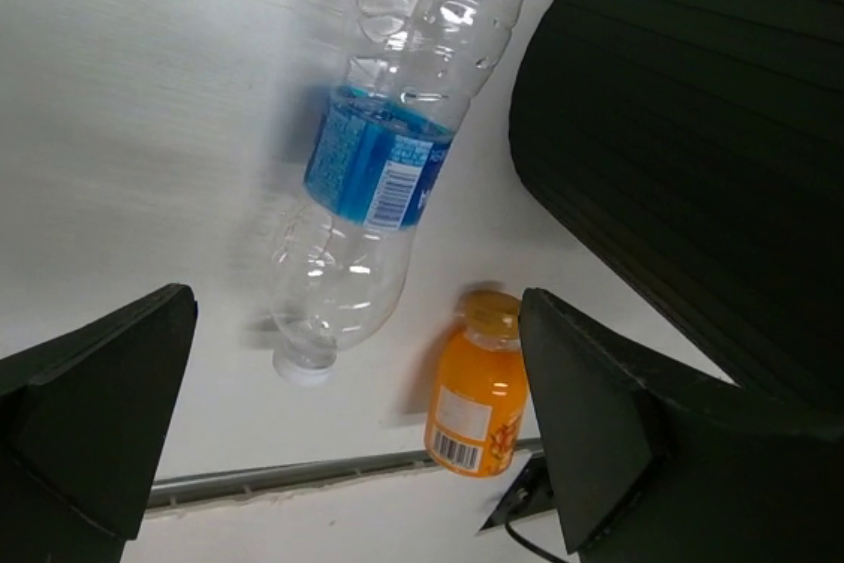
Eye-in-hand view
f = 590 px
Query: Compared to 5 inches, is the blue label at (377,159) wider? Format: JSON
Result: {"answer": false}
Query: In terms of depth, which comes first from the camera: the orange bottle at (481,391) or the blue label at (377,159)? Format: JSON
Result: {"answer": "blue label"}
